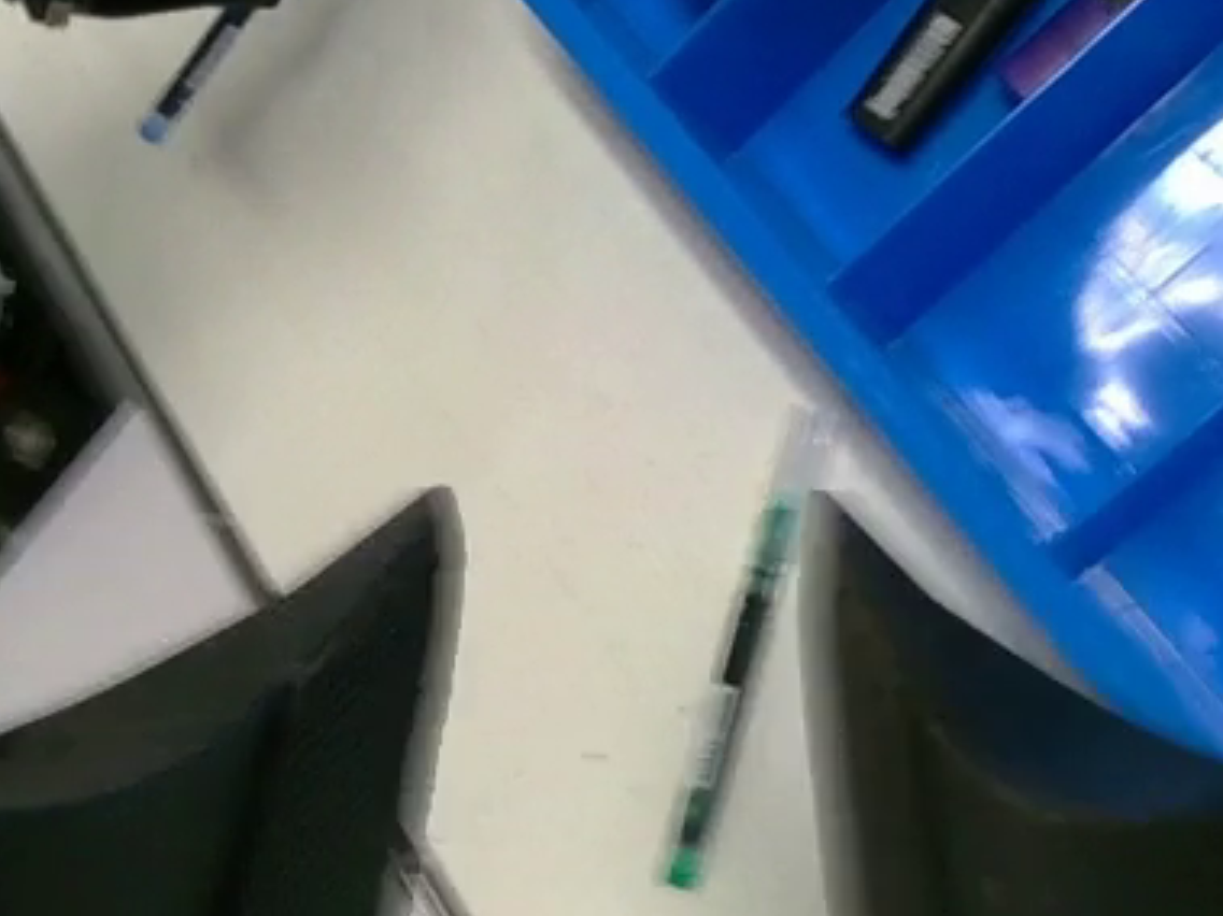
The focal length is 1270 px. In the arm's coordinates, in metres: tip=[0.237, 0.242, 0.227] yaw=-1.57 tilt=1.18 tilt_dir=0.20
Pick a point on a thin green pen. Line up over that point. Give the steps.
Thin green pen: pixel (801, 456)
Spot straight below the gripper: (1007, 619)
Gap right in the image ≈ -0.058 m
Gap up in the image ≈ 0.049 m
Image right, in the arm's axes = (cos(yaw), sin(yaw)) = (cos(-1.57), sin(-1.57)) = (0.001, -1.000)
Image up, in the arm's axes = (-sin(yaw), cos(yaw)) = (1.000, 0.001)
Move = gap right × image right + gap up × image up = -0.058 × (0.001, -1.000) + 0.049 × (1.000, 0.001) = (0.049, 0.058) m
New position = tip + move = (0.237, 0.242) + (0.049, 0.058) = (0.286, 0.300) m
Length of the move = √(0.049² + 0.058²) = 0.076 m
Lined up before the move (within 0.02 m)? 0.076 ≥ 0.02, so no
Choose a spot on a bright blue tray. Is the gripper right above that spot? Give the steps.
Bright blue tray: pixel (1169, 391)
Spot straight below the gripper: (1007, 619)
Gap right in the image ≈ 0.045 m
Gap up in the image ≈ 0.057 m
Image right, in the arm's axes = (cos(yaw), sin(yaw)) = (cos(-1.57), sin(-1.57)) = (0.001, -1.000)
Image up, in the arm's axes = (-sin(yaw), cos(yaw)) = (1.000, 0.001)
Move = gap right × image right + gap up × image up = 0.045 × (0.001, -1.000) + 0.057 × (1.000, 0.001) = (0.057, -0.045) m
New position = tip + move = (0.237, 0.242) + (0.057, -0.045) = (0.294, 0.197) m
Length of the move = √(0.057² + (-0.045)²) = 0.073 m
Lined up (within 0.02 m)? 0.073 ≥ 0.02, so no
